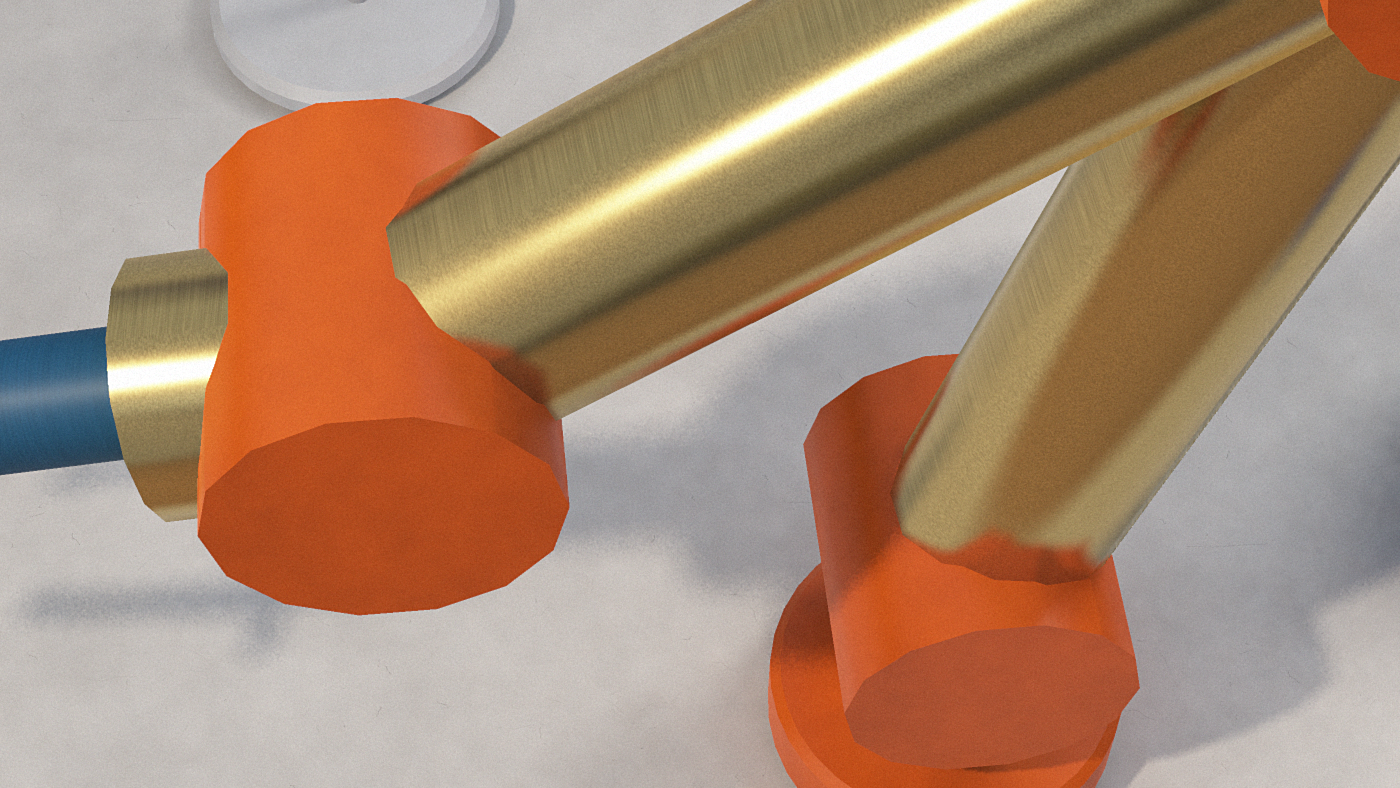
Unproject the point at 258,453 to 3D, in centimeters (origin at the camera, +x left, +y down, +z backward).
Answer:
(12.2, 1.6, -72.6)

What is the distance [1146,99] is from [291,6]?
65.9cm

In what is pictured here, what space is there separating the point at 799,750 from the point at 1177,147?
356 mm

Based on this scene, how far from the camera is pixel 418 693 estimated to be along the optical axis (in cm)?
107.1

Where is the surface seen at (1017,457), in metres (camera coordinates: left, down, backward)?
(-0.104, 0.021, -0.862)

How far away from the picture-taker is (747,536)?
1.115m

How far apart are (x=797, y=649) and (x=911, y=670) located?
0.133 metres

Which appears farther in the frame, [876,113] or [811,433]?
[811,433]

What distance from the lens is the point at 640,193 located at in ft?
2.356

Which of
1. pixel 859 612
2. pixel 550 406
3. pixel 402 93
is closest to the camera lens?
pixel 550 406

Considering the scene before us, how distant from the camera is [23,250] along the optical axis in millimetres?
1198

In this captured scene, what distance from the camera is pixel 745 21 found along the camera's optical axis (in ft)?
2.365

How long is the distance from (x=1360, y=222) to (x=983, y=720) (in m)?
0.386

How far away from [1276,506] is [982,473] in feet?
0.956

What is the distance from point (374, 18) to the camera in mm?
1257

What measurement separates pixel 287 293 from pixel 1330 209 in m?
0.299

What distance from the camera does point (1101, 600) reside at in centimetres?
92.3

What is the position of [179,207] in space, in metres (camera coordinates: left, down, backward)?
(0.240, -0.086, -1.213)

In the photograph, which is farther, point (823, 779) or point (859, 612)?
point (823, 779)

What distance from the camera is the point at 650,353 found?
2.449 feet

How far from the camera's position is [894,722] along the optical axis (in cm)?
94.7

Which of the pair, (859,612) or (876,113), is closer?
(876,113)

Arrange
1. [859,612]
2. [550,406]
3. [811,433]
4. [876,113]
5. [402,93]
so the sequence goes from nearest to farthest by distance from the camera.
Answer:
[876,113]
[550,406]
[859,612]
[811,433]
[402,93]
